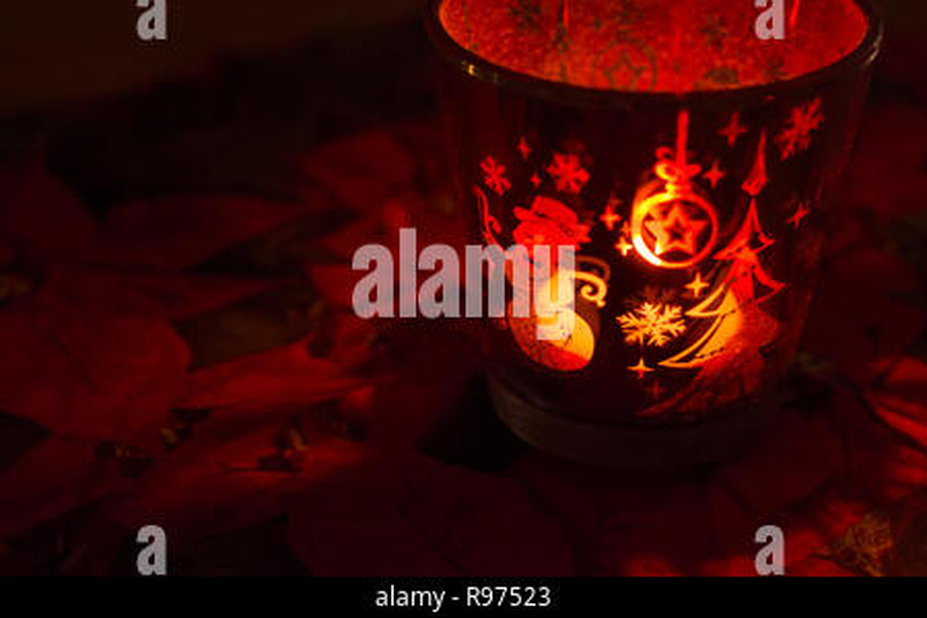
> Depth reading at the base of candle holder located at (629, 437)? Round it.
approximately 24 cm
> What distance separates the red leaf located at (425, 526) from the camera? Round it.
approximately 24 cm
